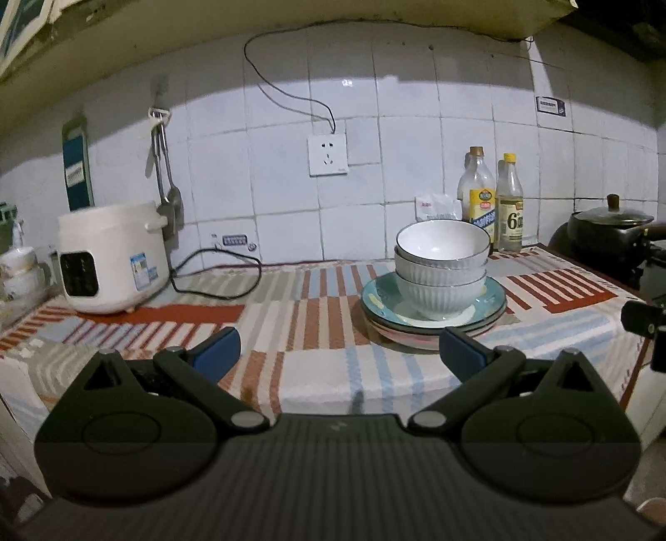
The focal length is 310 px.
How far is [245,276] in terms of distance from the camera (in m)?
0.66

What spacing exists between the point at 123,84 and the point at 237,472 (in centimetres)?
91.1

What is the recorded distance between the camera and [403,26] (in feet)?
1.92

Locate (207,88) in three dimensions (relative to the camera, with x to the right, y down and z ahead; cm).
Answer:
(-30.4, -39.8, 61.1)

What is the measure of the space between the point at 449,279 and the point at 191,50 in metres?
0.76

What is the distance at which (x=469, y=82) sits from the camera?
629mm

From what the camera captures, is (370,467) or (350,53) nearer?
(370,467)

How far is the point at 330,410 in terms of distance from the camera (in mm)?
308

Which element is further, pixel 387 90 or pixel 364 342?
pixel 387 90

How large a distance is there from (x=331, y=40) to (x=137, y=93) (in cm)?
50.8

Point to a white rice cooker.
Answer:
(110, 258)

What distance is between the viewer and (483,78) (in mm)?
624

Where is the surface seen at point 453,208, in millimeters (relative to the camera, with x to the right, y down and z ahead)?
(279, -115, 695)

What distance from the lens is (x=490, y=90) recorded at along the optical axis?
63.4cm

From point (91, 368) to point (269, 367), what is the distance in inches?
11.79

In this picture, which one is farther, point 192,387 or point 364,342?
point 364,342

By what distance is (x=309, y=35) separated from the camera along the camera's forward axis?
23.10 inches

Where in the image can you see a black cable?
(256, 273)

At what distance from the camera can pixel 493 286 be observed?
0.40 m
